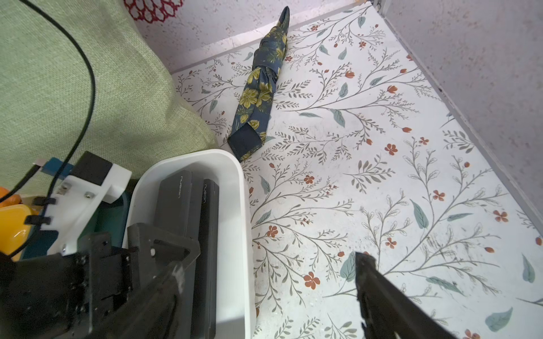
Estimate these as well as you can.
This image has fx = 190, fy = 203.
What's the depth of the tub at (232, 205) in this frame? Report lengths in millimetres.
297 millimetres

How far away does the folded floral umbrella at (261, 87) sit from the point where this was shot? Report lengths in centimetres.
36 centimetres

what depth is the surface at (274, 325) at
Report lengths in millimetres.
233 millimetres

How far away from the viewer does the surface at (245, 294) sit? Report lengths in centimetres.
19 centimetres

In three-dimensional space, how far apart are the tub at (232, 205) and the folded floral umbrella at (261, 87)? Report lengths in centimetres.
21 centimetres

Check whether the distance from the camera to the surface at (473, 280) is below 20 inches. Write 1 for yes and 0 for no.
1

